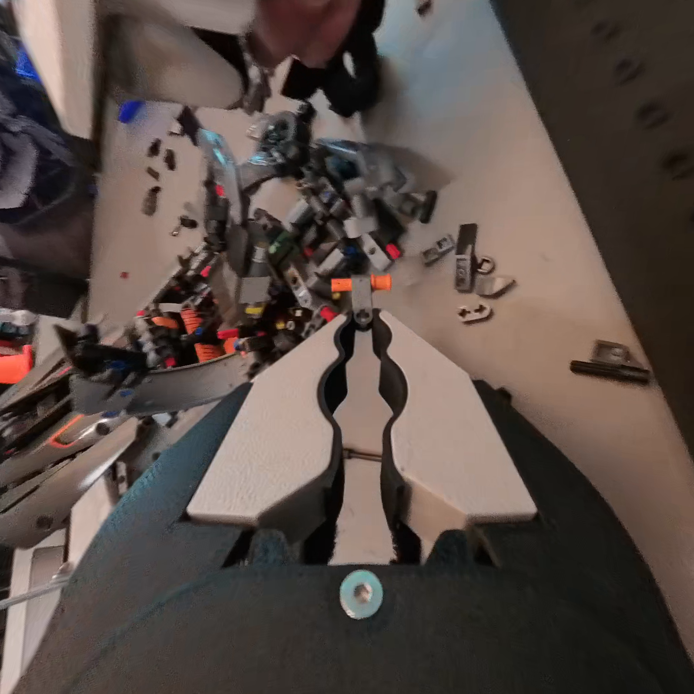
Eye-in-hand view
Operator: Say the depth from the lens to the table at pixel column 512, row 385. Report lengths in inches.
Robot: 5.7 in.
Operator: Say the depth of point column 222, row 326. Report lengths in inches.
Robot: 9.0 in.
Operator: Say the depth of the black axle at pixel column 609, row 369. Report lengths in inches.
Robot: 4.8 in.
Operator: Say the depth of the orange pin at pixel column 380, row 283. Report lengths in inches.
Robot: 5.6 in.
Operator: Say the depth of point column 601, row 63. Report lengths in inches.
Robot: 5.0 in.
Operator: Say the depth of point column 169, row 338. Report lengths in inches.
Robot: 8.8 in.
